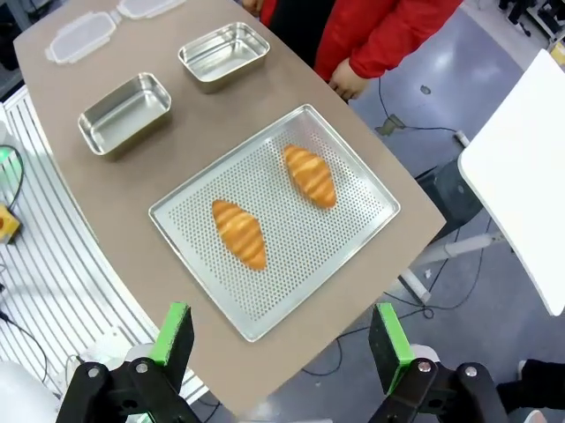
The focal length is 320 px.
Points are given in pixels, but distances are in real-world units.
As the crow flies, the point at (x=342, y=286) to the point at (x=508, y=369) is 6 ft.
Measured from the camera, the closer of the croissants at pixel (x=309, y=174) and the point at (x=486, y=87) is the croissants at pixel (x=309, y=174).
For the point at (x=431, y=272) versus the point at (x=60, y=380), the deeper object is the point at (x=431, y=272).
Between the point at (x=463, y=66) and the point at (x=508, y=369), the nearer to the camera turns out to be the point at (x=508, y=369).
